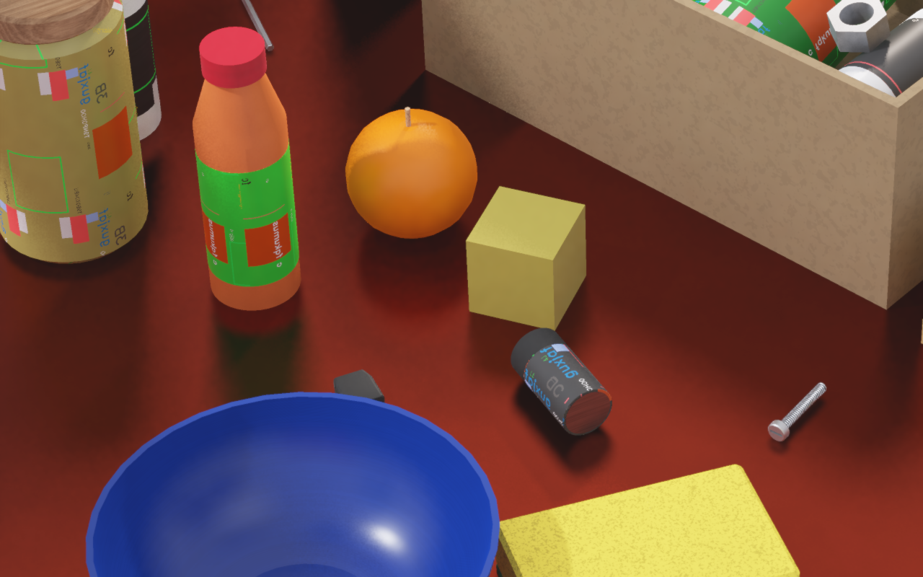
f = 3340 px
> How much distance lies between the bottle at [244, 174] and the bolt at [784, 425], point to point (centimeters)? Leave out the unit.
27
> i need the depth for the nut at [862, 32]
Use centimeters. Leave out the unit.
160
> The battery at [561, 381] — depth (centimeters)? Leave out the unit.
152
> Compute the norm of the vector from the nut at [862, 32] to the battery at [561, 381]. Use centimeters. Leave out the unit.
23
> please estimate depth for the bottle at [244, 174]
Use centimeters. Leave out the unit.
155
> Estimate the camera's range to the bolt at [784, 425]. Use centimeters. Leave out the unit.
151
